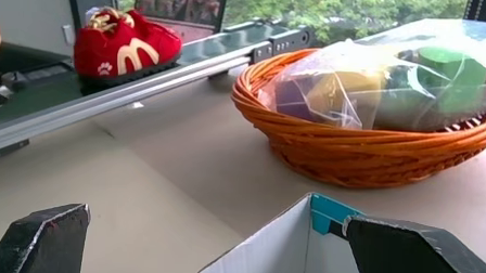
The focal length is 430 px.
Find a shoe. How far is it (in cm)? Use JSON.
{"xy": [120, 49], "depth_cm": 52.9}
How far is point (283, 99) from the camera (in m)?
0.431
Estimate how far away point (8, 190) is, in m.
0.455
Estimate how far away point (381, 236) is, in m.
0.088
